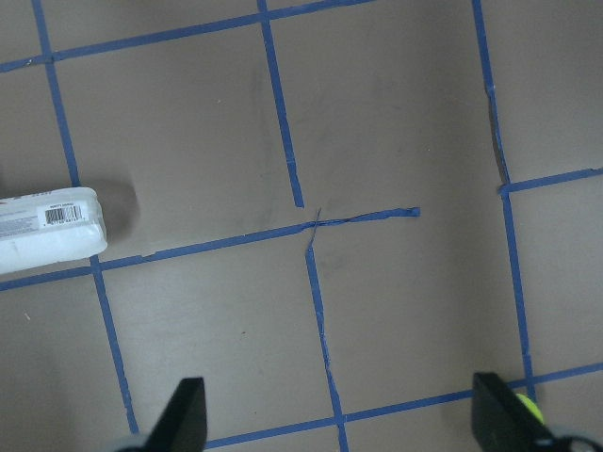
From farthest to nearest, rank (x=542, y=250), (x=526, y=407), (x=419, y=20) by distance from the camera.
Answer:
(x=542, y=250) > (x=419, y=20) > (x=526, y=407)

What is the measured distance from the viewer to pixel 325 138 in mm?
497

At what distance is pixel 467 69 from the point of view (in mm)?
494

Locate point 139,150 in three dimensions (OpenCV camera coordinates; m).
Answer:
(-0.183, -0.087, 0.491)

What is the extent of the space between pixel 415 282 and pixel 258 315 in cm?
18.9

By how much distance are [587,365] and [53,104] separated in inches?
27.58

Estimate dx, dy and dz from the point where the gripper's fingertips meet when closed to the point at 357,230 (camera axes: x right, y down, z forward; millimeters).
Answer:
(52, -55, 349)

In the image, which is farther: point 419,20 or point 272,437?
point 272,437

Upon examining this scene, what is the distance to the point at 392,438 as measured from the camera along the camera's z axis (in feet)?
1.76

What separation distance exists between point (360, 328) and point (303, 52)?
1.063 feet

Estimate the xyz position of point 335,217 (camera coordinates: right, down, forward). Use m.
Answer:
(0.038, -0.012, 0.507)

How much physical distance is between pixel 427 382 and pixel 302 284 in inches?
7.68

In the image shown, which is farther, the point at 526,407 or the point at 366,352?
the point at 366,352

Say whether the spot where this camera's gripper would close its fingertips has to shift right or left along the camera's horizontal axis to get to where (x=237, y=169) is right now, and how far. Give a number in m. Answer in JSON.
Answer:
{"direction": "left", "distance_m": 0.086}

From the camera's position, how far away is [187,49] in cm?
48.2

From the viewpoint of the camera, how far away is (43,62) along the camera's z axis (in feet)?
1.57

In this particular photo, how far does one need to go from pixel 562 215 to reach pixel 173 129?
0.46 meters

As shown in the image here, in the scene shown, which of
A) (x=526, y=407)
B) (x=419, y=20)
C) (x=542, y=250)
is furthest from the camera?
(x=542, y=250)

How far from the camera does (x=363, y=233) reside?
1.672 feet

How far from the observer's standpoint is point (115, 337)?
0.51 m

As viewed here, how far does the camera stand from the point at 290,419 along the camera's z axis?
1.739ft

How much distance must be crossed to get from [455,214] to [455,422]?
25.8cm

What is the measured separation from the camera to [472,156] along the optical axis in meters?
0.51

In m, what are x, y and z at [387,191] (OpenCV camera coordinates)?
(0.098, -0.042, 0.506)

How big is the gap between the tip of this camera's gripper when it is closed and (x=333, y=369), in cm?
38.3

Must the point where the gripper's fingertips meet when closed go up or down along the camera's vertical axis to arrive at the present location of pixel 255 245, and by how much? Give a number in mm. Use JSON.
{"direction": "up", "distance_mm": 37}

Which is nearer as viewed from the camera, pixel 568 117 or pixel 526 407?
pixel 526 407
